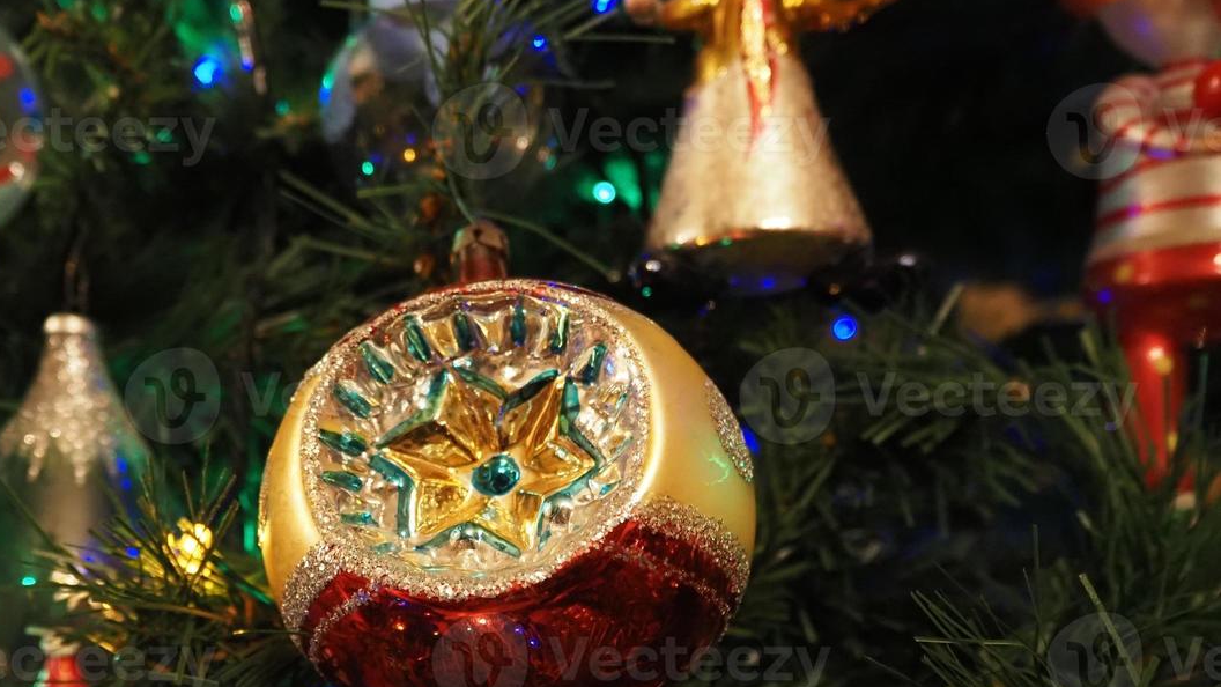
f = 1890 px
### how far away is the angel's golden dress at pixel column 757, row 135 from the camera in this shot
I'd estimate 0.367 metres.

### For my depth test, please say which of the blurred ornament in background at pixel column 4, row 623 and the glass christmas ornament at pixel column 505, row 515 is the farther object.
I'd go with the blurred ornament in background.

